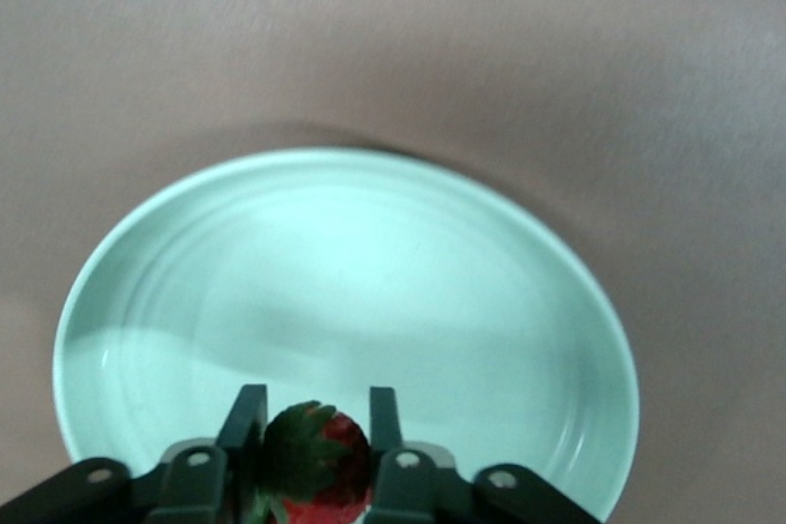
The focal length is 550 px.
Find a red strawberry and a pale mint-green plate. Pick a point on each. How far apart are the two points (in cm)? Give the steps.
Red strawberry: at (313, 458), depth ~ 13.5 cm
Pale mint-green plate: at (320, 273), depth ~ 18.9 cm
Offset in the image plane ~ 4.2 cm
Depth offset = 18.9 - 13.5 = 5.4 cm
Total distance = sqrt(offset in the image plane**2 + depth offset**2) = sqrt(4.2**2 + 5.4**2) = 6.8 cm
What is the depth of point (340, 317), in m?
0.195
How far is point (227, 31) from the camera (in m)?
0.168
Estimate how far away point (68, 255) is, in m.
0.201
